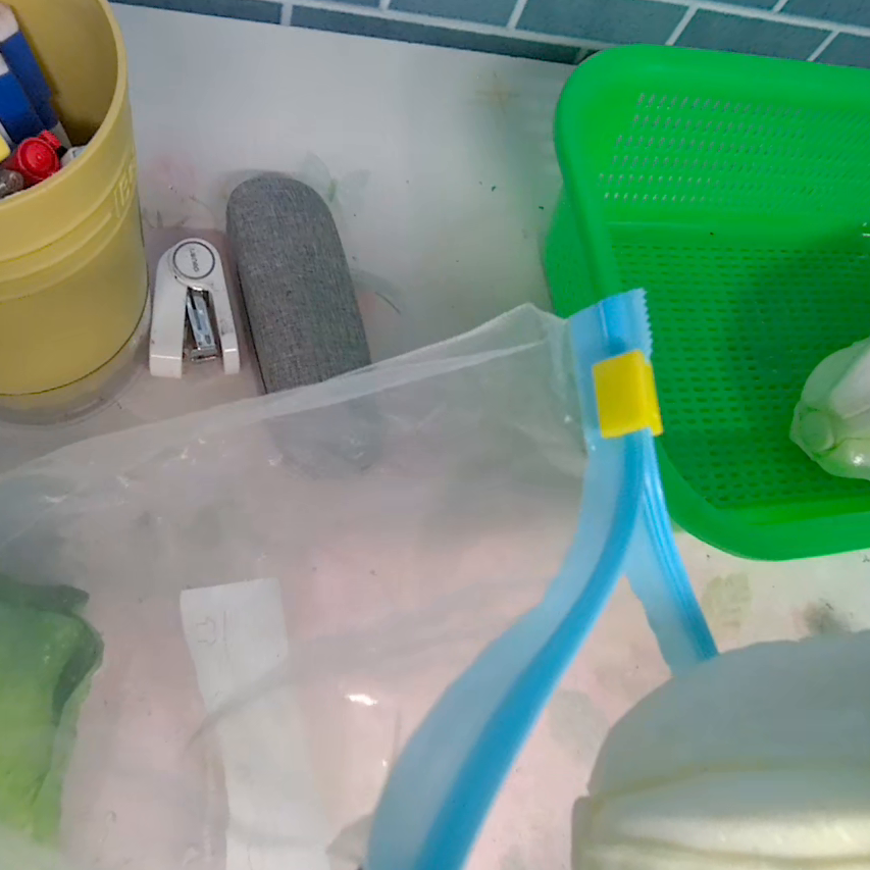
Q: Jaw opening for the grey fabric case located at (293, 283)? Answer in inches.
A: 2.3 inches
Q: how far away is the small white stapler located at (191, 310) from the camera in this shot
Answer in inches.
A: 13.6 inches
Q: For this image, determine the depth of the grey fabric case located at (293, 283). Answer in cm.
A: 35.3 centimetres
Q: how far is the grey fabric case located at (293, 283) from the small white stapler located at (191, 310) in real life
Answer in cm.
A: 5.3 centimetres
